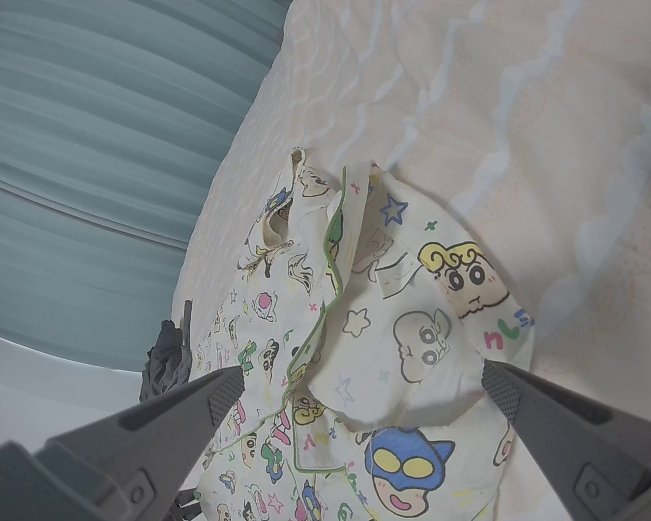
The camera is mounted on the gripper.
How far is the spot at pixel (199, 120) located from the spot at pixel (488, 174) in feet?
5.1
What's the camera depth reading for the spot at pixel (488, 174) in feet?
0.4
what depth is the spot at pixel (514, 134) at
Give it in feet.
0.3
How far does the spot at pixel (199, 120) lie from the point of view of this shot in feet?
4.0
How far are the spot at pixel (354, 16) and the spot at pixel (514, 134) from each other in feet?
1.0
